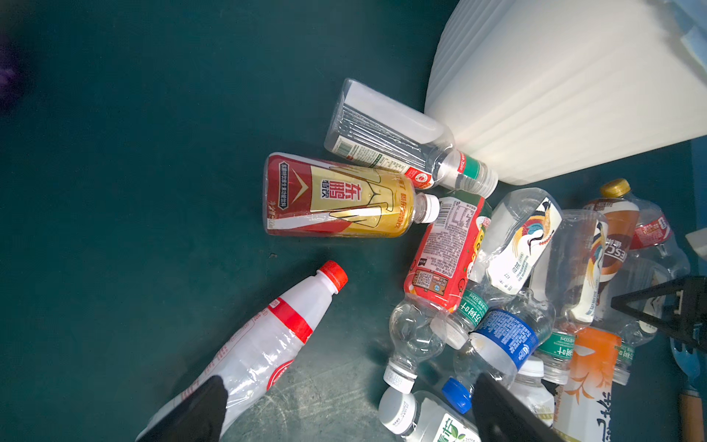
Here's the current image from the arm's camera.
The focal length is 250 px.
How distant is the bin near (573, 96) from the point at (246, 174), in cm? I get 29.3 cm.
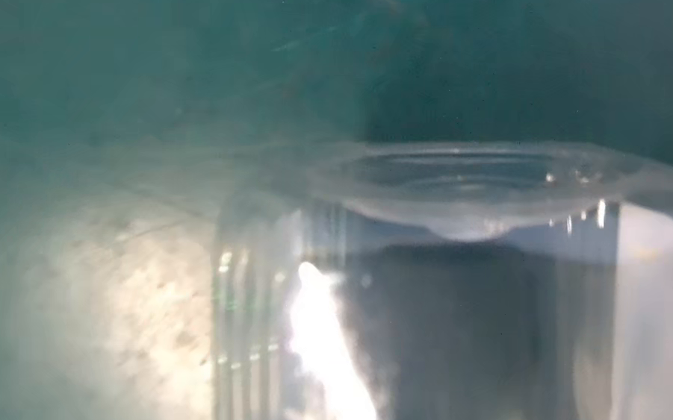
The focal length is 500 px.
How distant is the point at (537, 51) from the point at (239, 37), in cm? I get 6.1 cm.
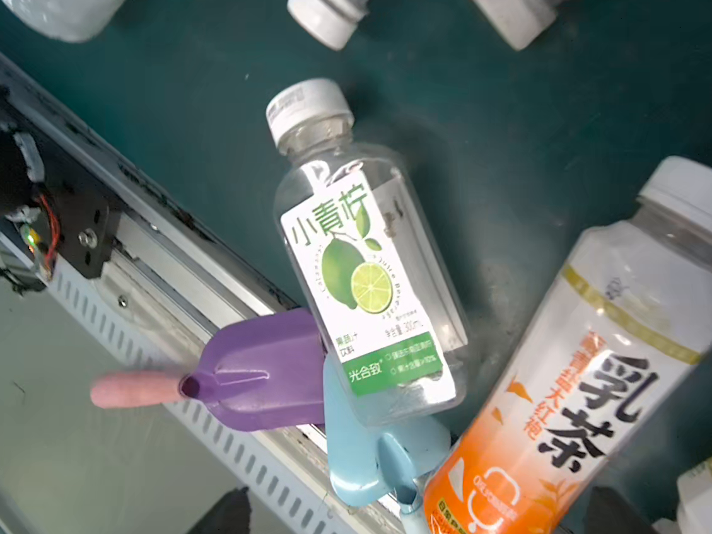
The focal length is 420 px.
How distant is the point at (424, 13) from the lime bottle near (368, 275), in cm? I get 12.3 cm.
